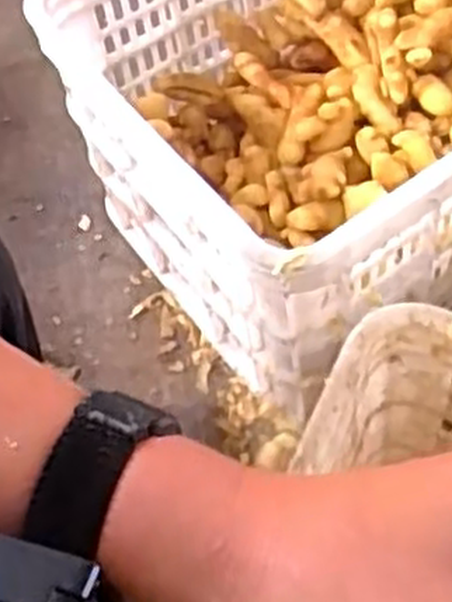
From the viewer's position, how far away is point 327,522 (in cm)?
24.4

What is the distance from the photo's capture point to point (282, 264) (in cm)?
54.9

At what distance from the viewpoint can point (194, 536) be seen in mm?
249

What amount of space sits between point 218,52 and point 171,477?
695 millimetres

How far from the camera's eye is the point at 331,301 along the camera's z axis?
2.078 feet

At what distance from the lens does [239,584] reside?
244mm

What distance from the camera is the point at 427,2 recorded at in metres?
0.823

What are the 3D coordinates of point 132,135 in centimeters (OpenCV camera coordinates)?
(-7.2, -12.8, 68.4)

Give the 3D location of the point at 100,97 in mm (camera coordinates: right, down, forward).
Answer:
(-100, -162, 706)

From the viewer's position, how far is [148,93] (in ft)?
2.773

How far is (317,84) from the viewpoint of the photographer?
823 mm

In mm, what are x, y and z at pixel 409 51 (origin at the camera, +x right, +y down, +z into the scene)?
(168, -230, 790)

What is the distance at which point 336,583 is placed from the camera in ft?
0.766

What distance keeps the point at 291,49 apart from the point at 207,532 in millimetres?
727

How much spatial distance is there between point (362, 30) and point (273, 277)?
36.7 centimetres
